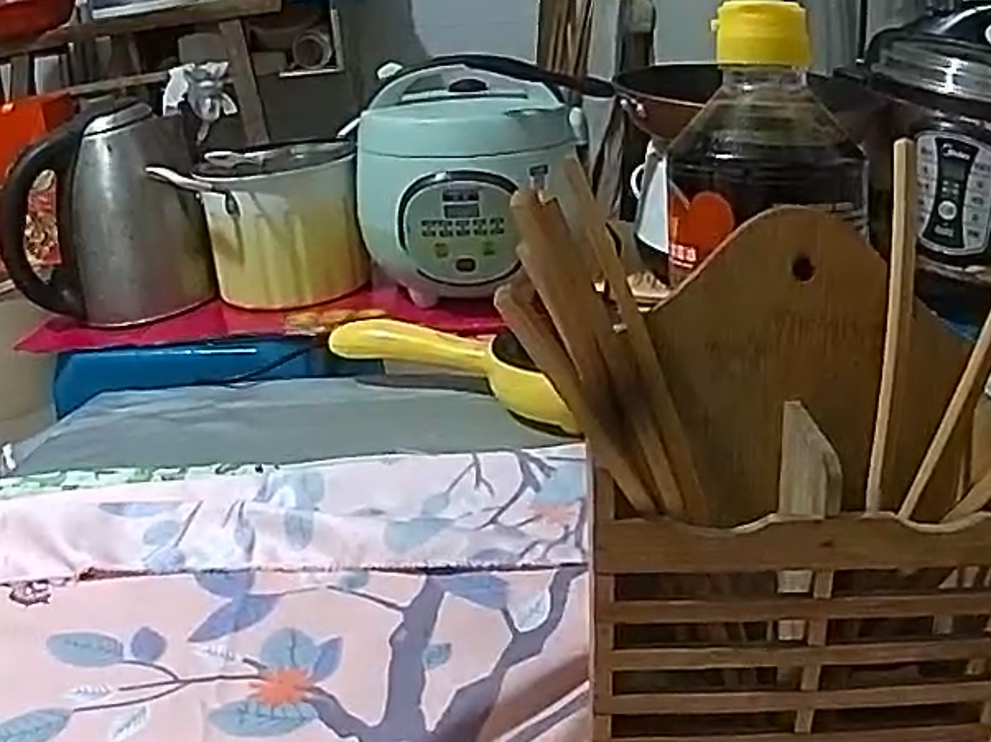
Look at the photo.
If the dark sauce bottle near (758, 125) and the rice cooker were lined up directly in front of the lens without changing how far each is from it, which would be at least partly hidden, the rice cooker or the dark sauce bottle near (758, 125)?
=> the rice cooker
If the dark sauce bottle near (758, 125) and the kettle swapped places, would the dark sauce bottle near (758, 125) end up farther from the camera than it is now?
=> yes
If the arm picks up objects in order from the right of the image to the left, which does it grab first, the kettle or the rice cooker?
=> the rice cooker
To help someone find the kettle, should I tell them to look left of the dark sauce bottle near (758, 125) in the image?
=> yes
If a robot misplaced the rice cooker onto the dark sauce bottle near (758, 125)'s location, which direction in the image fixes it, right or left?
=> left
